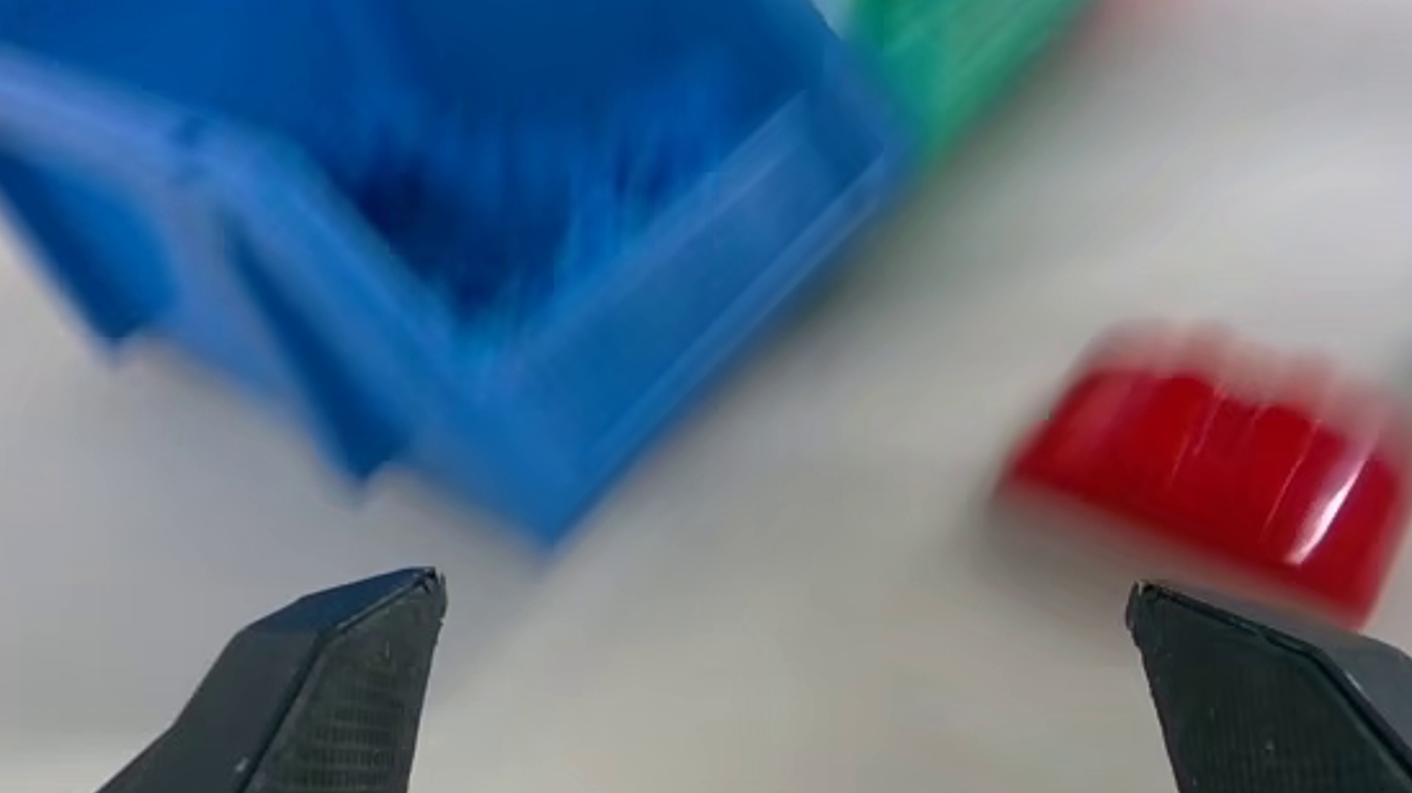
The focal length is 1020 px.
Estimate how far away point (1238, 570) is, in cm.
15.5
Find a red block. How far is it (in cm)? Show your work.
Position in the image: (1225, 462)
Endpoints: (1063, 395), (1405, 523)
Size in the image = √((1405 − 1063)² + (523 − 395)²) = 365 px
True size ≈ 5.6 cm
Depth = focal length × true size ÷ size in the image = 1020 × 5.6 ÷ 365 = 15.6 cm
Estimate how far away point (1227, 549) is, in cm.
15.5
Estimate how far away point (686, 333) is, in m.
0.180
